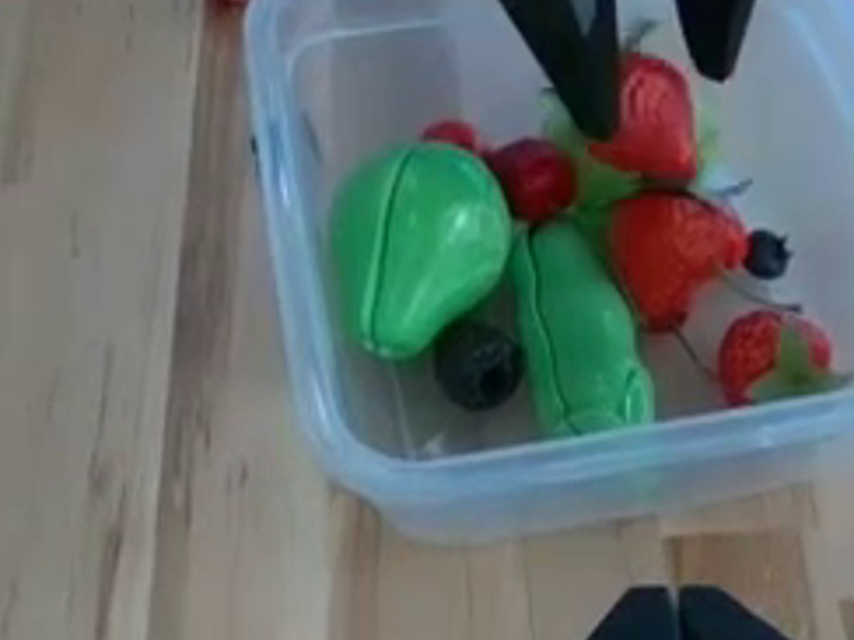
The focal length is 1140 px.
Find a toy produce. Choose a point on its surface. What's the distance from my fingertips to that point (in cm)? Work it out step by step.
Where the fingertips would meet: at (686, 636), depth ~ 10.9 cm
Toy produce: at (421, 215), depth ~ 30.3 cm
Forward = object depth - fingertip depth = 30.3 - 10.9 = 19.4 cm
Right of the fingertips ~ -5.2 cm
Down from the fingertips ~ -7.9 cm
Distance = sqrt(forward**2 + right**2 + down**2) = sqrt(19.4**2 + (-5.2)**2 + (-7.9)**2) = 21.6 cm
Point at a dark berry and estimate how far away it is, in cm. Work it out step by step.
Location: (474, 354)
Edge pixels: (444, 332), (508, 396)
Apparent size = sqrt((508 - 444)**2 + (396 - 332)**2) = 91 px
Actual size ~ 2.5 cm
Depth = focal length * actual size / apparent size = 1140 * 2.5 / 91 = 31.3 cm
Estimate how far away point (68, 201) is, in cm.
34.9
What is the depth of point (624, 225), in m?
0.333
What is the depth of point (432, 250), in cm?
30.2
